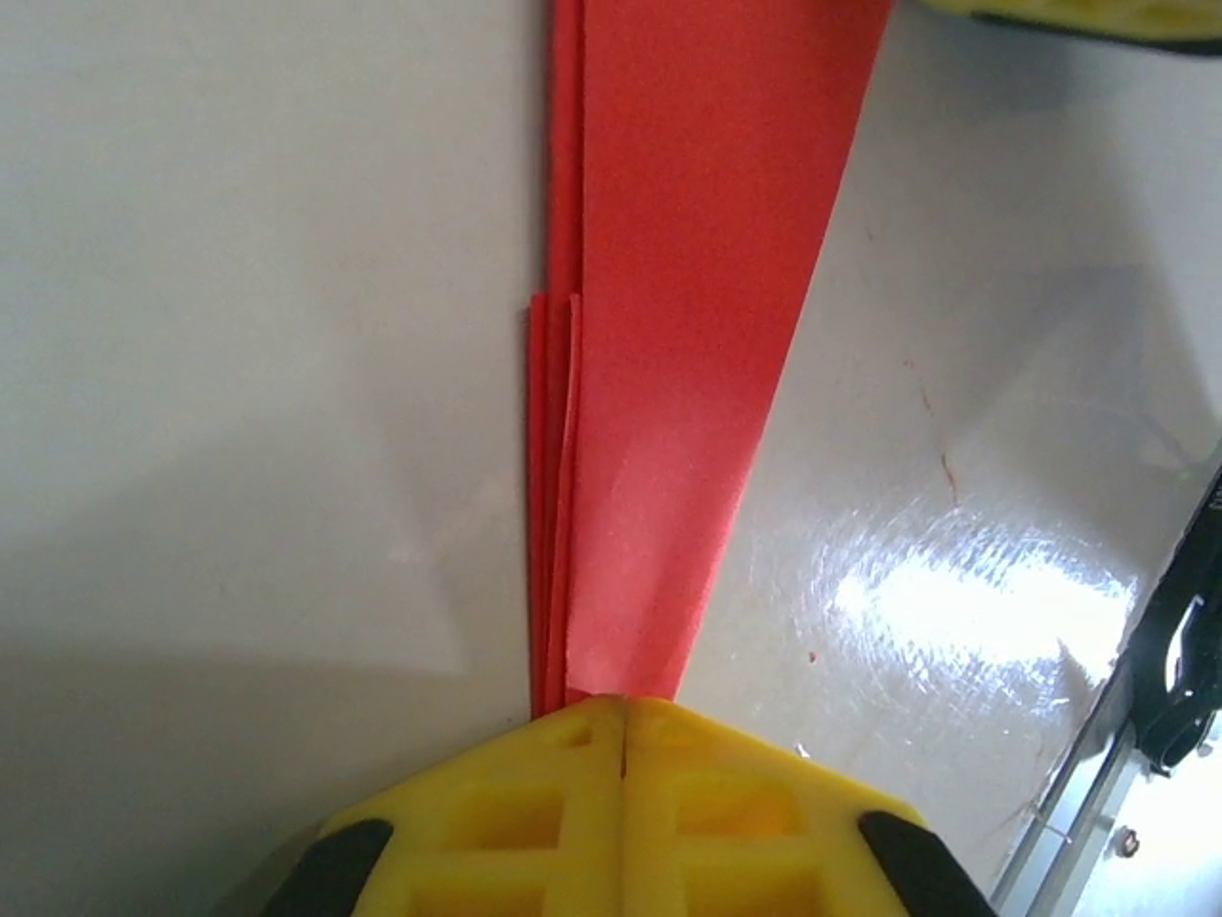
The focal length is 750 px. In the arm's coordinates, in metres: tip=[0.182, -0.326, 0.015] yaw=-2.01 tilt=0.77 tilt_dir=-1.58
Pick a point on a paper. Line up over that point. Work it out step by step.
Paper: pixel (640, 593)
Going straight down, the gripper lands at: (611, 729)
Error right in the image ≈ 0.003 m
Error up in the image ≈ 0.018 m
Image right, in the arm's axes = (cos(yaw), sin(yaw)) = (cos(-2.01), sin(-2.01)) = (-0.425, -0.905)
Image up, in the arm's axes = (-sin(yaw), cos(yaw)) = (0.905, -0.425)
Move = error right × image right + error up × image up = 0.003 × (-0.425, -0.905) + 0.018 × (0.905, -0.425) = (0.015, -0.010) m
New position = tip + move = (0.182, -0.326) + (0.015, -0.010) = (0.197, -0.336) m
Distance to move = √(0.015² + (-0.010)²) = 0.018 m
Lined up before the move (within 0.02 m)? 0.018 < 0.02, so yes
